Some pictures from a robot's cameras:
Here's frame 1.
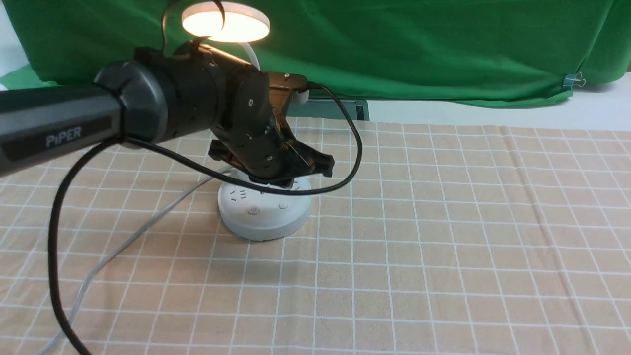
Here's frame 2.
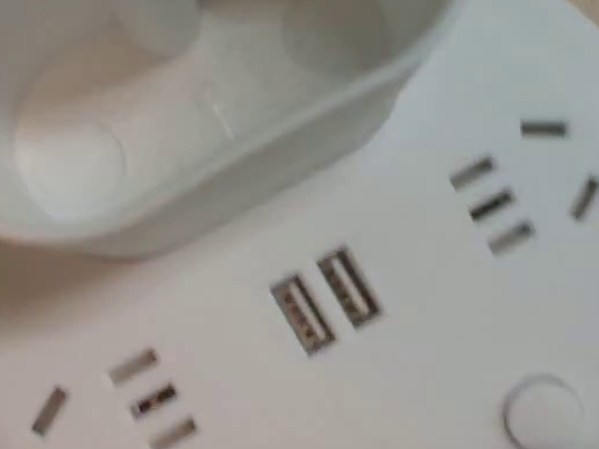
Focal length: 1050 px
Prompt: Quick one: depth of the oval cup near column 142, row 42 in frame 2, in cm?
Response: 16.0cm

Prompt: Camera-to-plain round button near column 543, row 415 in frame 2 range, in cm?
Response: 15.8cm

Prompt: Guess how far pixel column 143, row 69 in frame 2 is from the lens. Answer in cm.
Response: 16.8cm

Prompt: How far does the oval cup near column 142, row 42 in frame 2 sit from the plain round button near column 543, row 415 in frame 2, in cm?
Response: 8.3cm

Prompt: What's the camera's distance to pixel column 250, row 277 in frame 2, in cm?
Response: 16.2cm

